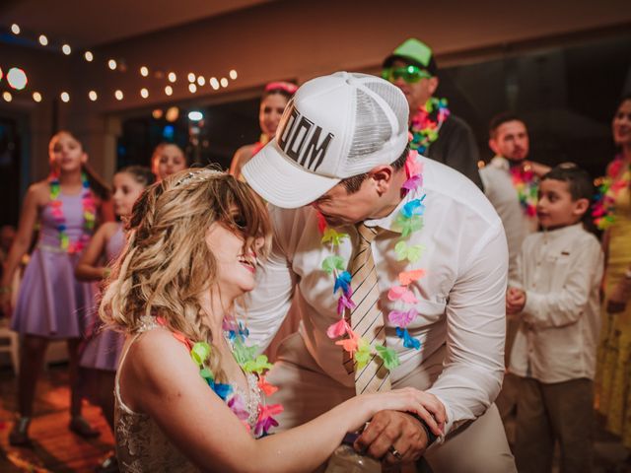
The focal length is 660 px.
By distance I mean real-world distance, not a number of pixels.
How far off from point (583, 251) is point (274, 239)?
1363 millimetres

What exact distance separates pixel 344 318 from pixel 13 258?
8.77 feet

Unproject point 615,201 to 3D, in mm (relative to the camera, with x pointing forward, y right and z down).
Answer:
(3090, 1400, -163)

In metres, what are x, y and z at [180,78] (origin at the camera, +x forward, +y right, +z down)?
(5.80, -1.18, -1.39)

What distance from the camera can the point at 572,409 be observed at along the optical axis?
249cm

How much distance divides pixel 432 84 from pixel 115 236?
159cm

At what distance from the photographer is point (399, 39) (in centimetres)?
474

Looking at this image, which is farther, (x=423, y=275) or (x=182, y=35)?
(x=182, y=35)

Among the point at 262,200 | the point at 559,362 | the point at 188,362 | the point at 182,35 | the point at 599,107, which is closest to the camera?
the point at 188,362

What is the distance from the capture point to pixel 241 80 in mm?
5578

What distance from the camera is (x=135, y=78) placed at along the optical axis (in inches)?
255

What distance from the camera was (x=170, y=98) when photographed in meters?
6.11

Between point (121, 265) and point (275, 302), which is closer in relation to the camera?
point (121, 265)

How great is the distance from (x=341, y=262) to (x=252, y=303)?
10.9 inches

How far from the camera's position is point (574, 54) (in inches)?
173

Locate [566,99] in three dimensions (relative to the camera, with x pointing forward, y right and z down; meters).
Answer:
(4.52, 1.71, -0.94)

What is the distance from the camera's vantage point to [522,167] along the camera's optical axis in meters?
3.64

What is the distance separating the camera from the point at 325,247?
1.66 m

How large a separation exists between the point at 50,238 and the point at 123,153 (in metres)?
3.40

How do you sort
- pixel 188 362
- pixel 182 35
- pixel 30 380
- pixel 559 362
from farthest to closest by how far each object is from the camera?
pixel 182 35
pixel 30 380
pixel 559 362
pixel 188 362

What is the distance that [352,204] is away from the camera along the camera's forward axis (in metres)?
1.50

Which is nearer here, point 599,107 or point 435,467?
point 435,467

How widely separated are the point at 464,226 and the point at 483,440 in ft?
1.67
